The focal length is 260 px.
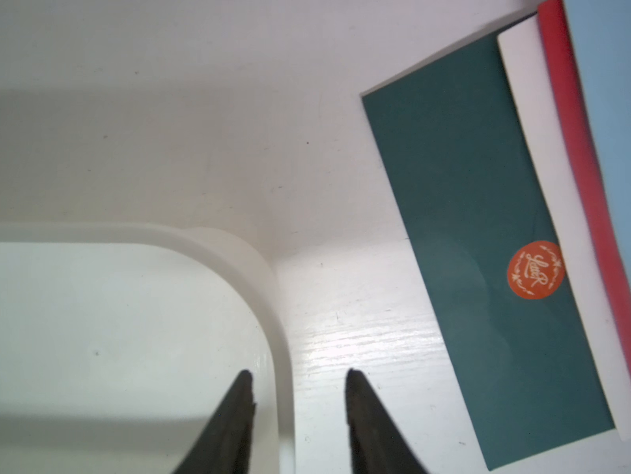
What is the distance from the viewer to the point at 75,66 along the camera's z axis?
0.427 ft

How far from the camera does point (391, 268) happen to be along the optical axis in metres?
0.15

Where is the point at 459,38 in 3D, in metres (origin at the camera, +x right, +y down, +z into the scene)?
(0.068, -0.089, 0.128)

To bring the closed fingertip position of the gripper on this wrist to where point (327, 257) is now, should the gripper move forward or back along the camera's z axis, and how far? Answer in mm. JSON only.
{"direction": "forward", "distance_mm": 50}

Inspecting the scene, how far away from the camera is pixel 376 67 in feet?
0.43

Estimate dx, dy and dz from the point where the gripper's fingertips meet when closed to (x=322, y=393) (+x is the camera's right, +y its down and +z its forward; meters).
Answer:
(0.007, 0.038, 0.063)

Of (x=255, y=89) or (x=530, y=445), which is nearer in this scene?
(x=255, y=89)

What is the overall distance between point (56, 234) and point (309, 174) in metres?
0.15

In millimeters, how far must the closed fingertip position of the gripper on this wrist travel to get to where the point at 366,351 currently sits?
68

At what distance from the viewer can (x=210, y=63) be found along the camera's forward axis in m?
0.13

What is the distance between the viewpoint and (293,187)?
140 millimetres

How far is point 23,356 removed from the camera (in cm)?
15.6

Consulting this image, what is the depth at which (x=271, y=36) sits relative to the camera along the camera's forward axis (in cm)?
12.8

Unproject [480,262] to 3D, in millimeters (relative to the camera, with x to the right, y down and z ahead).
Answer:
(88, 13, 145)

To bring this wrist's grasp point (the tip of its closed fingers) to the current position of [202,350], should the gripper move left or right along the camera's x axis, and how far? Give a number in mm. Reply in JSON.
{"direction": "left", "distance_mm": 64}

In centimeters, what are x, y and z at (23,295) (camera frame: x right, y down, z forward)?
(-17.2, 3.2, 15.0)

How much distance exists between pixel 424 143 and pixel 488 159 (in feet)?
0.11

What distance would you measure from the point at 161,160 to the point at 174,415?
0.471 feet

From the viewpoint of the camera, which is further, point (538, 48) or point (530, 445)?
point (530, 445)

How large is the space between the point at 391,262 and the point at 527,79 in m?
0.10

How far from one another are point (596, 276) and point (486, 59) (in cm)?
12.1

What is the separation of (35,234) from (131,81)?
99 millimetres

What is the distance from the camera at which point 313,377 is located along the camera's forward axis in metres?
0.16

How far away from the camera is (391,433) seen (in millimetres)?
67

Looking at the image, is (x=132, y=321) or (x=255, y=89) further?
(x=132, y=321)
